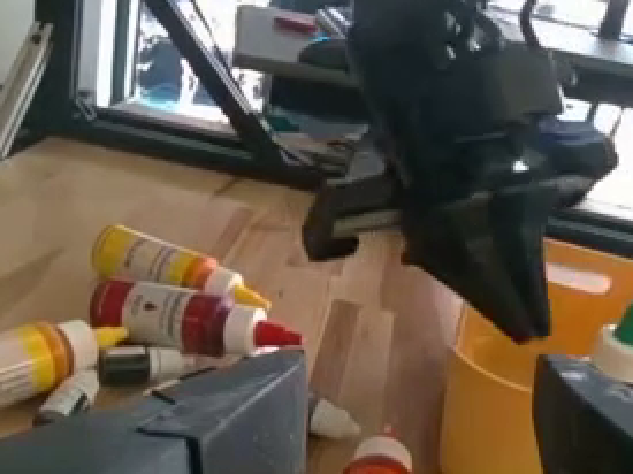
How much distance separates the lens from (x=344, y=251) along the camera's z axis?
0.393 metres

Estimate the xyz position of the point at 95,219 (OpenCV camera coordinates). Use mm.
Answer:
(-170, -13, 588)

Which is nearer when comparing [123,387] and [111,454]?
[111,454]

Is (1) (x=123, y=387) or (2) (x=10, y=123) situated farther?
(2) (x=10, y=123)

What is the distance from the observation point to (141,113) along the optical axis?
0.788 meters

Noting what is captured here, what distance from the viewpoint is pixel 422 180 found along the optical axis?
0.374m

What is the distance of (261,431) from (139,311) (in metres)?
0.342

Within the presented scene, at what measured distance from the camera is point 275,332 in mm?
402

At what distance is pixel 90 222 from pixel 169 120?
23.9 cm

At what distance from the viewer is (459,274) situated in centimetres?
38.1

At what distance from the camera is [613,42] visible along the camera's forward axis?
4.247 ft

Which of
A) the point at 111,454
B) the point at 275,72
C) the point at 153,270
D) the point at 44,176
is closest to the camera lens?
the point at 111,454

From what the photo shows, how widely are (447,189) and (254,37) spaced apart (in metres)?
0.776

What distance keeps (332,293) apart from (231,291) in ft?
0.336

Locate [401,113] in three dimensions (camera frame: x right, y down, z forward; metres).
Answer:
(0.045, -0.064, 0.388)

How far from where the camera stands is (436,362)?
477 mm

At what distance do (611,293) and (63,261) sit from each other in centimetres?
36.8

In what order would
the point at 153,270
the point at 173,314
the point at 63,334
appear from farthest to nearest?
the point at 153,270, the point at 173,314, the point at 63,334

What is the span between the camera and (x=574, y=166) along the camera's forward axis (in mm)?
409

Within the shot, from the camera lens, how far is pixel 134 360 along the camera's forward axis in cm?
39.2

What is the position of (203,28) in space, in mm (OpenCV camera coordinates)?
(-109, -204, 744)

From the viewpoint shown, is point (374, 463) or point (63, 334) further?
point (63, 334)

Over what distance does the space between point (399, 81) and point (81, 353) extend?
212 mm
